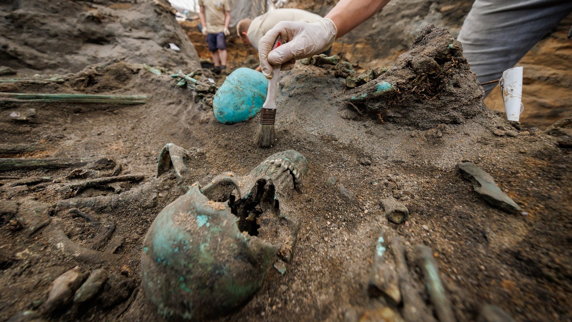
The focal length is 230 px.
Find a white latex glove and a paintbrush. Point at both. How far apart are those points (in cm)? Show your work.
White latex glove: at (294, 43), depth ≈ 39.7 cm
Paintbrush: at (269, 108), depth ≈ 39.4 cm
Difference in the image plane ≈ 11.9 cm
Depth difference = 39.7 − 39.4 = 0.3 cm
Total distance = √(difference in the image plane² + depth difference²) = √(11.9² + 0.3²) = 11.9 cm
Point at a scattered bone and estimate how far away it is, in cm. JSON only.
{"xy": [97, 183], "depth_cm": 35.0}
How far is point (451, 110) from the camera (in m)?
0.370
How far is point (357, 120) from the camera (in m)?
0.435
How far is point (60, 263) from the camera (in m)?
0.250
